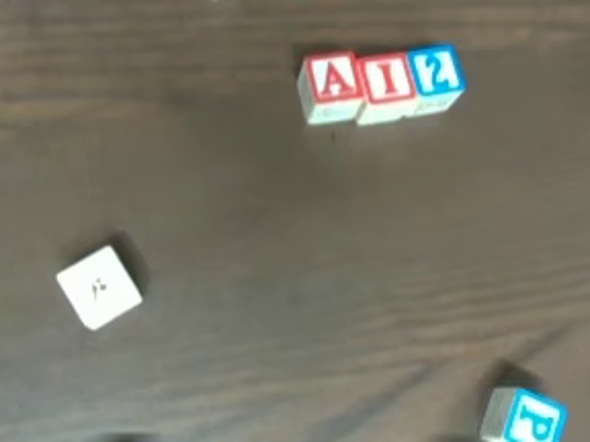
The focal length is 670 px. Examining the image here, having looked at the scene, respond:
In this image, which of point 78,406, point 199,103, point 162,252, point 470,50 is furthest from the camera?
point 470,50

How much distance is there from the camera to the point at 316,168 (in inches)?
15.60

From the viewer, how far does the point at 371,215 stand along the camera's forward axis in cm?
39.4

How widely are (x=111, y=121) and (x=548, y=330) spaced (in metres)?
0.283

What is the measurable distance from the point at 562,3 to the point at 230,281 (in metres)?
0.293

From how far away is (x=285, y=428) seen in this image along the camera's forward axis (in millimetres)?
357

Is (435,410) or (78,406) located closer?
(78,406)

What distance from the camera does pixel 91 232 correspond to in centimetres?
36.7

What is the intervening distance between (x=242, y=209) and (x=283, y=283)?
0.048m

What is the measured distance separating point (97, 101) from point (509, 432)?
29.2 centimetres

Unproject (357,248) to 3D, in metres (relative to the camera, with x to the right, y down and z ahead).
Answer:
(0.036, 0.016, 0.388)

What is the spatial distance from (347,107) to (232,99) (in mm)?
69

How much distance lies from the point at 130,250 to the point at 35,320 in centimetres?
6.2

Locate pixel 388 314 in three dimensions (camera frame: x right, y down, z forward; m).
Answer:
(0.053, 0.053, 0.381)

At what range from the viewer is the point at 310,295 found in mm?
377

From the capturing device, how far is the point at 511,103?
16.80 inches

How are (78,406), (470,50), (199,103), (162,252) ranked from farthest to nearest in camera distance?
1. (470,50)
2. (199,103)
3. (162,252)
4. (78,406)

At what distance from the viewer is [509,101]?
0.427 meters

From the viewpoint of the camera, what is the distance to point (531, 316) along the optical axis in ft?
1.292

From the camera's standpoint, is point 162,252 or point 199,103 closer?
point 162,252

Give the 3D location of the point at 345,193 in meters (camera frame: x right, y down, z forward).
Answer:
(0.029, -0.016, 0.395)

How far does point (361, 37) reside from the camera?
422 mm
